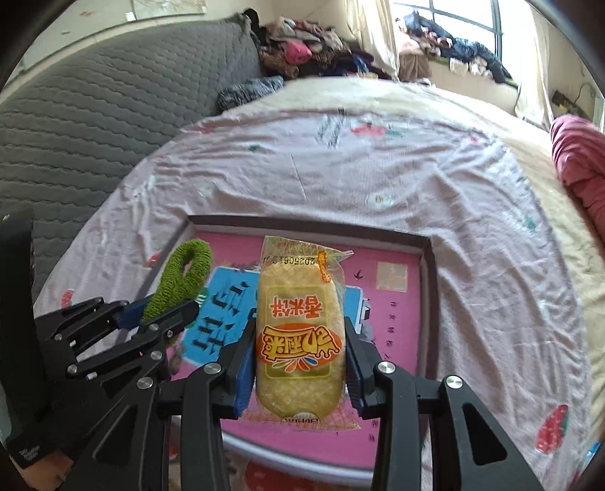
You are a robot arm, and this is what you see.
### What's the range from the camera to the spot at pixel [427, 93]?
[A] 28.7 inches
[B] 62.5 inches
[A] 28.7 inches

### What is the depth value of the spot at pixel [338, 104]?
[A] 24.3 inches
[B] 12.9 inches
[A] 24.3 inches

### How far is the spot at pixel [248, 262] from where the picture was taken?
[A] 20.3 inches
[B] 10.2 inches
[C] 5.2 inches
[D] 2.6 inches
[B] 10.2 inches

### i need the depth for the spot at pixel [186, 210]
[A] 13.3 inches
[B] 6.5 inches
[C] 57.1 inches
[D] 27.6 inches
[A] 13.3 inches

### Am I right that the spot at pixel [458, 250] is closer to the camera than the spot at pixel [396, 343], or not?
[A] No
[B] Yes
[A] No

